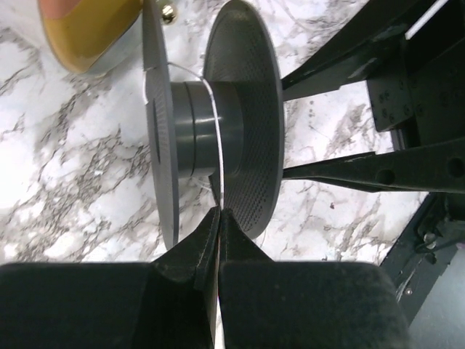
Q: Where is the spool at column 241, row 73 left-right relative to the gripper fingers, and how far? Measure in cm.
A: 1.2 centimetres right
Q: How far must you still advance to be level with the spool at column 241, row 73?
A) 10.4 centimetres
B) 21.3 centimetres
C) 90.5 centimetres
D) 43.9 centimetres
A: A)
